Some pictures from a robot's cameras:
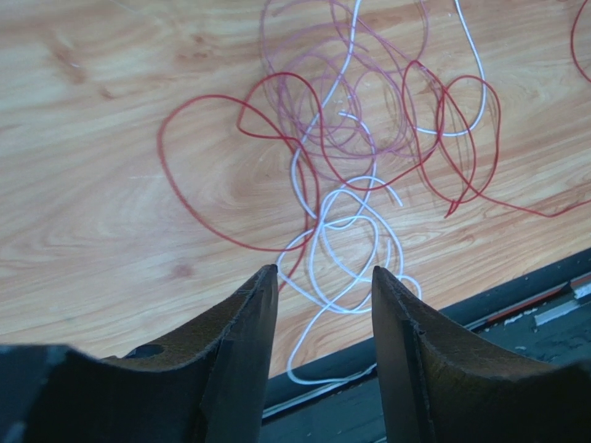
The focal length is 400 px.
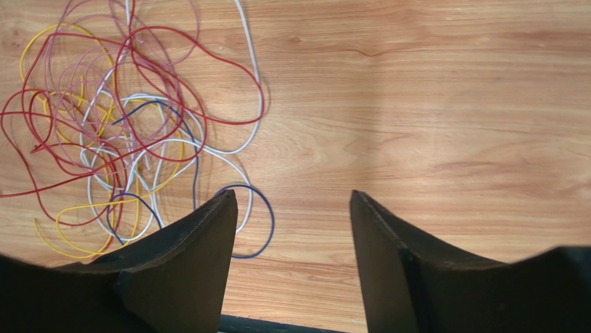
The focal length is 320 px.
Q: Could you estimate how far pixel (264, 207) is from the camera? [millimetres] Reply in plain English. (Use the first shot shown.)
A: Along the camera's viewing axis, pixel (264, 207) is 330 millimeters out.
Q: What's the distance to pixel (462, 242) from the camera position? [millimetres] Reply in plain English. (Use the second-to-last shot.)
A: Pixel (462, 242) appears at a camera distance of 369 millimeters.
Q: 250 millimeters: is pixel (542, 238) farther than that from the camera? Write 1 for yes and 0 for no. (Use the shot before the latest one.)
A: 1
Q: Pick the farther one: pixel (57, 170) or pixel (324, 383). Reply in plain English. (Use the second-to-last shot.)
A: Between pixel (57, 170) and pixel (324, 383), the object deeper in the scene is pixel (324, 383).
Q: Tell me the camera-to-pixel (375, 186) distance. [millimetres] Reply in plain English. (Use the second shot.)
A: From the lens, pixel (375, 186) is about 266 millimeters away.
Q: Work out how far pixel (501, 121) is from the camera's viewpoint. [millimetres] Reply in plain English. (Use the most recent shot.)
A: From the lens, pixel (501, 121) is about 235 millimeters away.
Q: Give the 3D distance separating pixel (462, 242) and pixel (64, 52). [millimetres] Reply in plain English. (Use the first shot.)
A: The distance separating pixel (462, 242) and pixel (64, 52) is roughly 358 millimeters.
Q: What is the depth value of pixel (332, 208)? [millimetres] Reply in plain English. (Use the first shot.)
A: The range from the camera to pixel (332, 208) is 341 millimeters.
